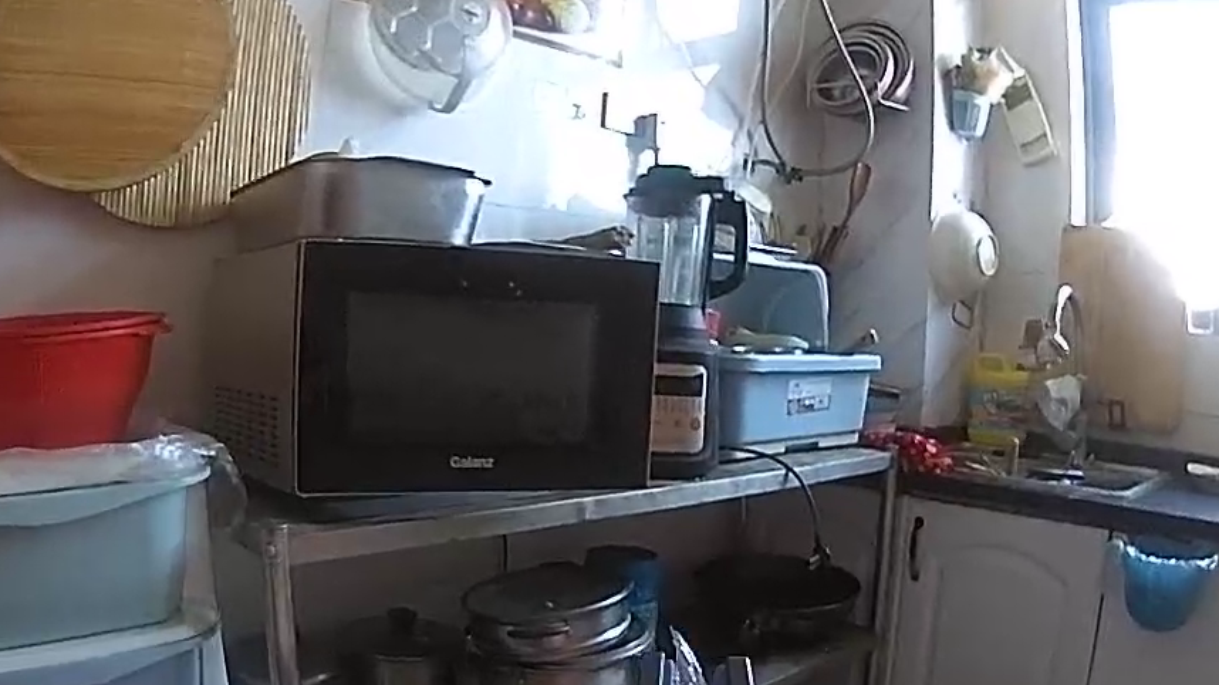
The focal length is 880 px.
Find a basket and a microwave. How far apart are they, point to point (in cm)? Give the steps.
Basket: pixel (17, 384), depth ≈ 62.5 cm
Microwave: pixel (357, 364), depth ≈ 82.4 cm
Offset across the image ≈ 28.8 cm
Depth offset = 82.4 - 62.5 = 19.9 cm
Distance = sqrt(offset across the image^2 + depth offset^2) = sqrt(28.8^2 + 19.9^2) = 35.0 cm
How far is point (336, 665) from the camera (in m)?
1.12
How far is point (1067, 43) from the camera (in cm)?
183.7
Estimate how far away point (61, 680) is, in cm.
63.3
